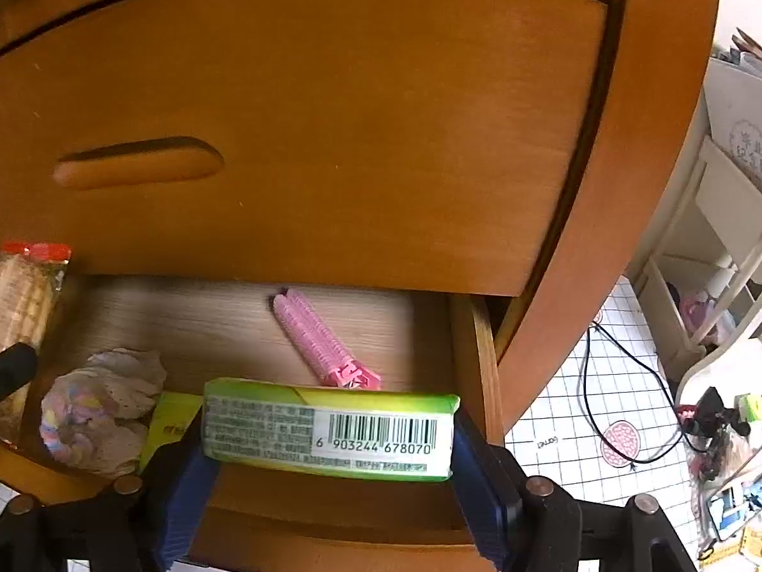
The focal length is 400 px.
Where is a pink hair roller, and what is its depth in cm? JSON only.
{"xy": [323, 345], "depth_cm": 27.6}
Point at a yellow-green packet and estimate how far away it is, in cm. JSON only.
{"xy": [170, 428], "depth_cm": 22.8}
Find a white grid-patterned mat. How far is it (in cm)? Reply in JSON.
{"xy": [565, 428], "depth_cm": 42.1}
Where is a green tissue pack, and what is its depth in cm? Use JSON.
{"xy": [329, 435], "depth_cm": 8.8}
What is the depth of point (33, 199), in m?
0.176
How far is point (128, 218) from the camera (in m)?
0.185
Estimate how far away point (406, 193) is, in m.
0.157
